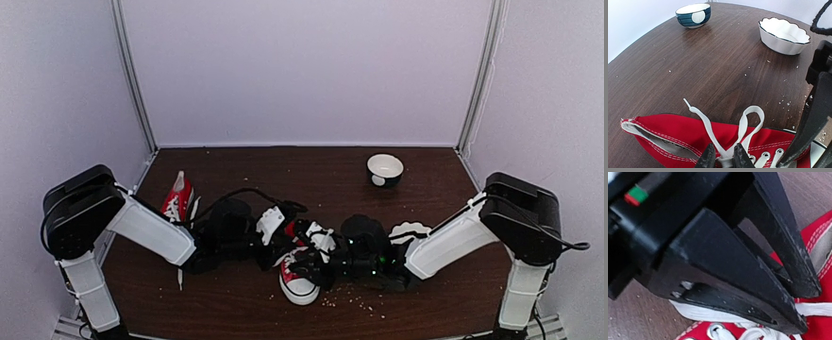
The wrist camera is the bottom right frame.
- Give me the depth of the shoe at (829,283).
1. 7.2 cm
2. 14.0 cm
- 2.
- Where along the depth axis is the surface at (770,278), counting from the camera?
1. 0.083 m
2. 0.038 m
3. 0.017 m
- 1.
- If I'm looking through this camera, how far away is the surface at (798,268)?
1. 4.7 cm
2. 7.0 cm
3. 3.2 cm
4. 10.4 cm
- 4.
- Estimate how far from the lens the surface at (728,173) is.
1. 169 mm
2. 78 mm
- 2.
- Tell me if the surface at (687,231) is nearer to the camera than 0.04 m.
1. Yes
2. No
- 2.
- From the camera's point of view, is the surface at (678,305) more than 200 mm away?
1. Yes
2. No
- 2.
